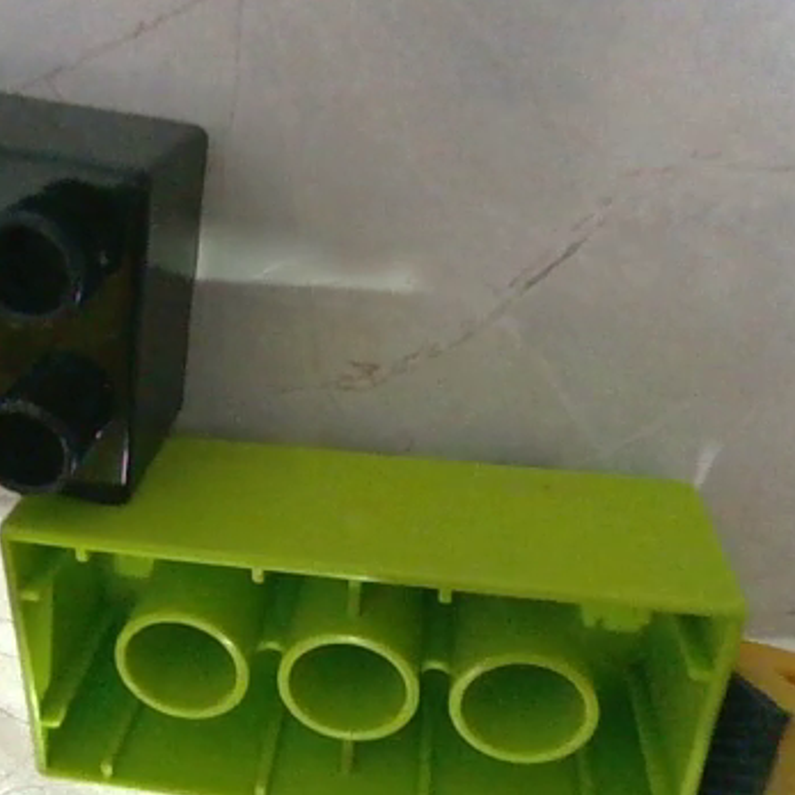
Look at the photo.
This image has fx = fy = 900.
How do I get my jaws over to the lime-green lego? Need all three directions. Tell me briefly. It needs 1.0 cm right, 1.2 cm up and 0.5 cm back.
